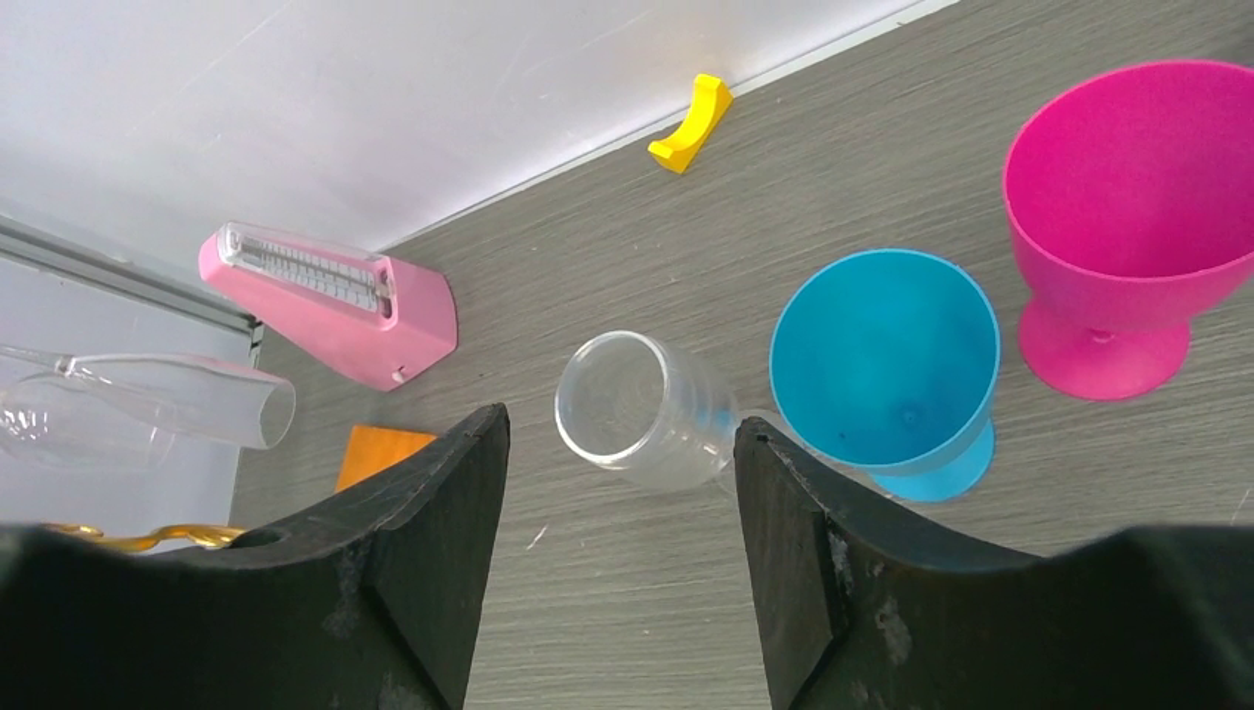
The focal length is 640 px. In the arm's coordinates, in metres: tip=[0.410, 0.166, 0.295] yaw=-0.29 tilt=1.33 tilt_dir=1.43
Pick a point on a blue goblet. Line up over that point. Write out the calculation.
Blue goblet: at (888, 363)
Where the gripper would land: (877, 551)
Offset right in the picture: about 0.034 m
Offset up in the picture: about 0.079 m
Picture right, in the arm's axes = (cos(yaw), sin(yaw)) = (cos(-0.29), sin(-0.29)) = (0.958, -0.286)
Picture up, in the arm's axes = (-sin(yaw), cos(yaw)) = (0.286, 0.958)
Move = offset right * picture right + offset up * picture up = 0.034 * (0.958, -0.286) + 0.079 * (0.286, 0.958) = (0.055, 0.066) m
New position = tip + move = (0.410, 0.166) + (0.055, 0.066) = (0.465, 0.232) m
Distance to move = sqrt(0.055^2 + 0.066^2) = 0.086 m
Lined up to begin with (within 0.02 m)? 0.086 >= 0.02, so no
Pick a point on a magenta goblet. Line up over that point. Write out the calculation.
Magenta goblet: at (1130, 194)
Where the gripper would land: (877, 551)
Offset right in the picture: about 0.143 m
Offset up in the picture: about 0.125 m
Picture right, in the arm's axes = (cos(yaw), sin(yaw)) = (cos(-0.29), sin(-0.29)) = (0.958, -0.286)
Picture up, in the arm's axes = (-sin(yaw), cos(yaw)) = (0.286, 0.958)
Move = offset right * picture right + offset up * picture up = 0.143 * (0.958, -0.286) + 0.125 * (0.286, 0.958) = (0.173, 0.079) m
New position = tip + move = (0.410, 0.166) + (0.173, 0.079) = (0.583, 0.245) m
Distance to move = sqrt(0.173^2 + 0.079^2) = 0.190 m
Lined up to begin with (within 0.02 m)? 0.190 >= 0.02, so no
